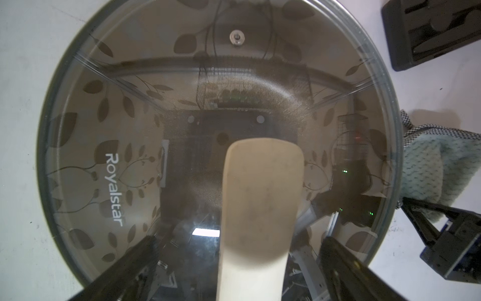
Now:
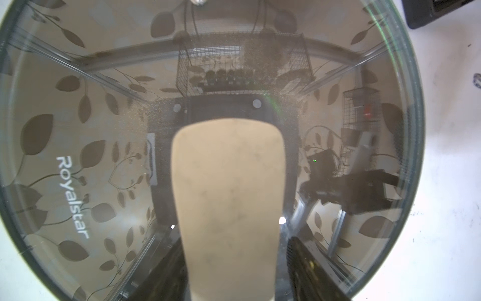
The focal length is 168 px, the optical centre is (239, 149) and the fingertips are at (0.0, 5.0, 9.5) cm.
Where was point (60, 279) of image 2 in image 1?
[82, 264]
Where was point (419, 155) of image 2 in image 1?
[398, 177]
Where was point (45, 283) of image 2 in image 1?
[70, 267]
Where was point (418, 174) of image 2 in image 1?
[396, 195]
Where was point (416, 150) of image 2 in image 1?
[396, 173]
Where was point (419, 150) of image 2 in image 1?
[398, 172]
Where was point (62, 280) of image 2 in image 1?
[83, 265]
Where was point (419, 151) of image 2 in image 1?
[398, 174]
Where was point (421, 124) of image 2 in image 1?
[400, 151]
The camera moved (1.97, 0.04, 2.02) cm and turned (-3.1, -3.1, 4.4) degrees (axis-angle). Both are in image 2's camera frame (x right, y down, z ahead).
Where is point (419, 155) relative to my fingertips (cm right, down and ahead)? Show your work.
Same point in image 1: (398, 177)
Lens distortion: small
Without the rotation = (398, 177) rotated by (3.1, 3.1, -4.4) degrees = (417, 156)
Disparity in x = 417 - 419 = -2 px, too small to triangulate
Estimated depth ≈ 14.3 cm
Right of the camera = (x - centre x) · depth / focal length = (419 - 239) · 14.3 / 168 = 15.3 cm
Down from the camera = (y - centre y) · depth / focal length = (155 - 149) · 14.3 / 168 = 0.5 cm
From the fingertips = (right, down, depth) - fingertips = (15.3, 0.5, 14.3) - (0.0, 5.0, 9.5) = (15.3, -4.5, 4.8) cm
Between the fingers? no
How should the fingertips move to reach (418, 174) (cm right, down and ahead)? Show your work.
Same point in image 1: (396, 195)
Lens distortion: small
Without the rotation = (396, 195) rotated by (3.1, 3.1, -4.4) degrees = (415, 175)
Disparity in x = 415 - 418 = -3 px, too small to triangulate
Estimated depth ≈ 14.6 cm
Right of the camera ≈ 15.6 cm
Down from the camera ≈ 2.0 cm
From the fingertips = (right, down, depth) - fingertips = (15.6, 2.0, 14.6) - (0.0, 5.0, 9.5) = (15.6, -3.0, 5.1) cm
Between the fingers? no
